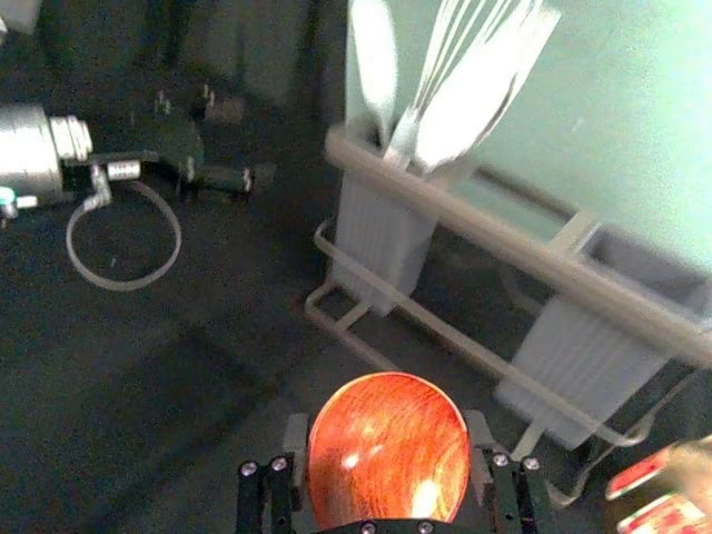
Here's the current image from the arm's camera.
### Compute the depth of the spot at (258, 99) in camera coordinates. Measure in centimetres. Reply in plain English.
Along the camera's viewing axis, the spot at (258, 99) is 68.2 centimetres out.

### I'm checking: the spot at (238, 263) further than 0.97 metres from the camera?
no

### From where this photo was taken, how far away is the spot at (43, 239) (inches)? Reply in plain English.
The camera sees the spot at (43, 239) at a depth of 15.6 inches.

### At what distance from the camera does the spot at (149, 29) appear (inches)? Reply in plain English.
The z-distance from the camera to the spot at (149, 29) is 27.9 inches.

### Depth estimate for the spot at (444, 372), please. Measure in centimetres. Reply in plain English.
The z-distance from the camera to the spot at (444, 372) is 35.2 centimetres.

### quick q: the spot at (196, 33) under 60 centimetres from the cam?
no

